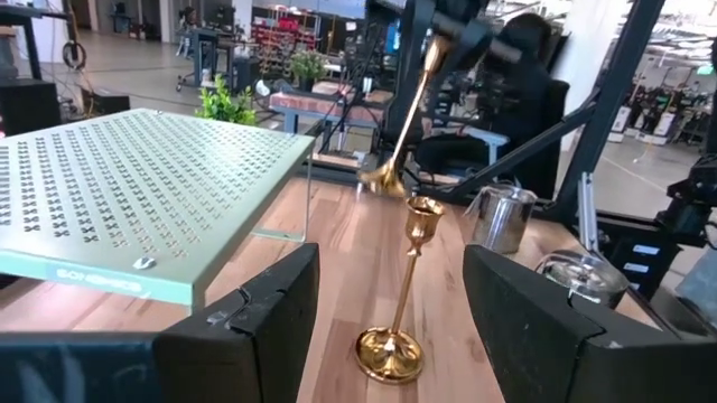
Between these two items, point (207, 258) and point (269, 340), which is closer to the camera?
point (269, 340)

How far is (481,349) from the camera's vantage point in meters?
0.377

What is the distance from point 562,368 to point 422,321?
357 millimetres

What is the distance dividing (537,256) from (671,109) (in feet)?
14.844

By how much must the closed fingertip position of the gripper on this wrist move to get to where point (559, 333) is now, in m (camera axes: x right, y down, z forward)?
(0.025, 0.003, -0.047)

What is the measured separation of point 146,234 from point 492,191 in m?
0.501

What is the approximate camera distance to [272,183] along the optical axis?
0.305 meters

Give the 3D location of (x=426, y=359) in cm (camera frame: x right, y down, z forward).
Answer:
(6.4, 15.2, 35.3)

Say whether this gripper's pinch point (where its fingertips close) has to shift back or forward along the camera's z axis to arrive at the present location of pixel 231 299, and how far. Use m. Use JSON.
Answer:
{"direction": "back", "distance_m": 0.039}

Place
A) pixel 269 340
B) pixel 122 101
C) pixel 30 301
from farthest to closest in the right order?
pixel 122 101
pixel 30 301
pixel 269 340

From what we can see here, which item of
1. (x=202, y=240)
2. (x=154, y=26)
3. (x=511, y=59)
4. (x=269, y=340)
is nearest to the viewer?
(x=269, y=340)

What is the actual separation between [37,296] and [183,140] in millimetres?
207

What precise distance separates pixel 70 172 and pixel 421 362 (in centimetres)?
33.2

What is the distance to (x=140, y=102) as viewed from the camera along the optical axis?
358.8 centimetres

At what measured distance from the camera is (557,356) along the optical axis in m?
0.063

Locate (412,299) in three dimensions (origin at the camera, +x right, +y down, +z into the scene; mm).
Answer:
(63, 114, 439)

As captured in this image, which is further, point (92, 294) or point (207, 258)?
point (92, 294)

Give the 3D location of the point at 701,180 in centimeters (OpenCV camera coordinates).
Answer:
(63.5, -4.5, 66.9)

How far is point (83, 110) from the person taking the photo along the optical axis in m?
3.451

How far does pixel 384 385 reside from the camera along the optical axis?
12.54 inches

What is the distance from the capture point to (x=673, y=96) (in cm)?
375.0

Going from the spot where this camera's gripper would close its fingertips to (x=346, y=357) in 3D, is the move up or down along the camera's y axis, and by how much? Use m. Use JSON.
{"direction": "down", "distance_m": 0.125}

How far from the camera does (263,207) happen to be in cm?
27.5

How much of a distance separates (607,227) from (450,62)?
22.29 inches

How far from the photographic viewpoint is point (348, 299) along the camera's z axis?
42.1 cm

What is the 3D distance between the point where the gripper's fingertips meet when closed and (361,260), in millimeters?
398
